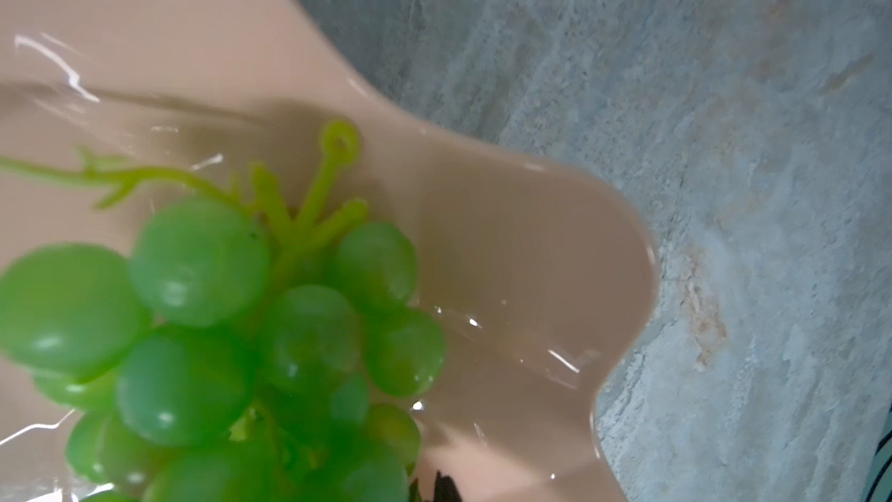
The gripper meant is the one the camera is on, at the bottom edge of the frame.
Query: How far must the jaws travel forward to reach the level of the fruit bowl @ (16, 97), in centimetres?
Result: 0.6 centimetres.
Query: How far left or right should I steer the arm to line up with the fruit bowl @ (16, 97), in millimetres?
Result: It comes to 67 millimetres left.
